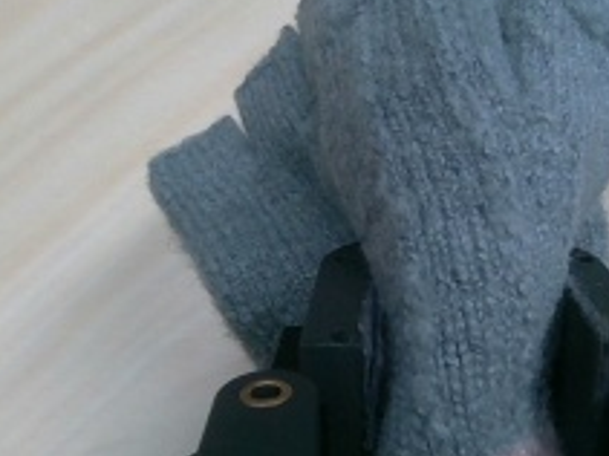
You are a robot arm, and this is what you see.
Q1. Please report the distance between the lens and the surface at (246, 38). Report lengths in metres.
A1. The distance from the camera to the surface at (246, 38) is 0.257 metres.

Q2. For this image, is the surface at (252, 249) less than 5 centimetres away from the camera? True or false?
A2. false

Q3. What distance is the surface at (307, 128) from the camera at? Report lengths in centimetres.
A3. The distance between the lens and the surface at (307, 128) is 11.6 centimetres.

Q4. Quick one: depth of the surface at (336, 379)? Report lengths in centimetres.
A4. Measured from the camera, the surface at (336, 379) is 7.7 centimetres away.

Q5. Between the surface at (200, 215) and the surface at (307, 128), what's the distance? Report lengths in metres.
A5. The Euclidean distance from the surface at (200, 215) to the surface at (307, 128) measures 0.026 metres.

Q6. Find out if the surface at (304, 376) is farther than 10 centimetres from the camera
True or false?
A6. false

